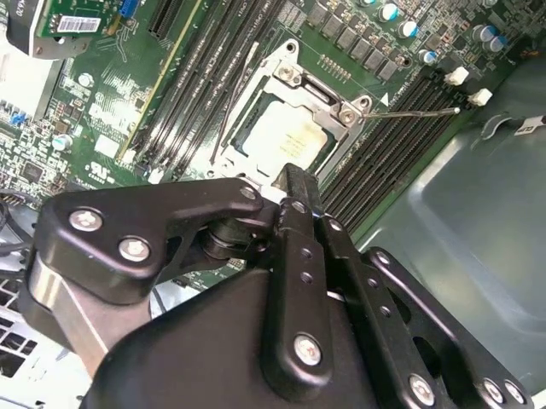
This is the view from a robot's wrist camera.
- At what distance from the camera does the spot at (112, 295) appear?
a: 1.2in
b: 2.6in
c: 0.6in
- b: 2.6in
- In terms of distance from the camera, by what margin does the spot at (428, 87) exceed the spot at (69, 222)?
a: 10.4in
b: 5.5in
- b: 5.5in
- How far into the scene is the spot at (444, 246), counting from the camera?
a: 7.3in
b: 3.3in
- a: 7.3in
